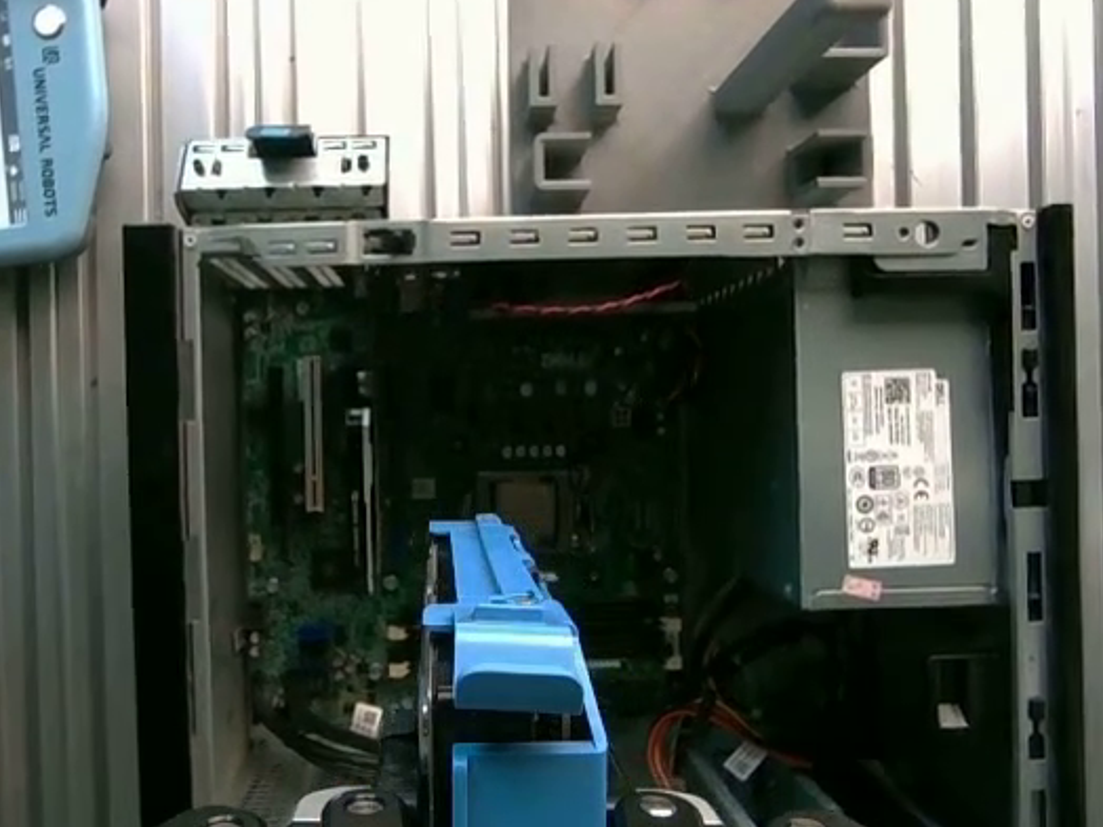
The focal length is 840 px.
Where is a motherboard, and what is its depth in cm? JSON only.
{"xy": [430, 405], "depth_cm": 46.6}
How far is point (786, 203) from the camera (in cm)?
47.8
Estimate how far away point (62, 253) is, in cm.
44.9
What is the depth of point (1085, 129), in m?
0.49
